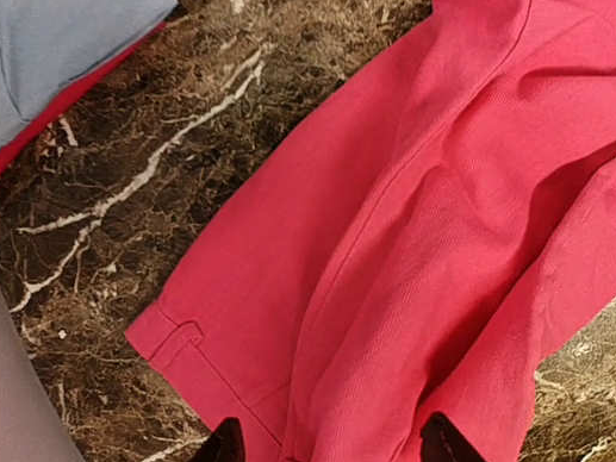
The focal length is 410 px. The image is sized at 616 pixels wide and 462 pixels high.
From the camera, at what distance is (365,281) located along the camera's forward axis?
0.636ft

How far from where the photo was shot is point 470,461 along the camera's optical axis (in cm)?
6.7

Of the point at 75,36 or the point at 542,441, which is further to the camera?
the point at 542,441

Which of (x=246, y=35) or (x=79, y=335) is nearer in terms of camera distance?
(x=246, y=35)

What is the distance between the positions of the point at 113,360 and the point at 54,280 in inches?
2.93

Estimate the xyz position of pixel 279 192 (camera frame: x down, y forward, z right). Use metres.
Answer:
(-0.021, 0.224, -0.016)

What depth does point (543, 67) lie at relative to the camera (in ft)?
0.58

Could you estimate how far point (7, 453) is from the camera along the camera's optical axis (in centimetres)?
25.1

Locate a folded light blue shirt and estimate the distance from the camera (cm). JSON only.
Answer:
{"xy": [49, 38], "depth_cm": 19.3}

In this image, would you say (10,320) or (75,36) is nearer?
(75,36)

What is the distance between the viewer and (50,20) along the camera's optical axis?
7.49 inches

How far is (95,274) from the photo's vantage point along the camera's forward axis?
25.7 cm

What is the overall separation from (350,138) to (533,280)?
0.12 meters

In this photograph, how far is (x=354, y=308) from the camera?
19.5cm

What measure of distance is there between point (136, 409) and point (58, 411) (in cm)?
8.8

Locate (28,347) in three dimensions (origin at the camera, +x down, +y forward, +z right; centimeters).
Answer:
(9.8, 27.6, -23.3)

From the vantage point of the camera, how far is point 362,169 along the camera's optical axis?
0.698 feet

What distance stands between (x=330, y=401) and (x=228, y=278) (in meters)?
0.09
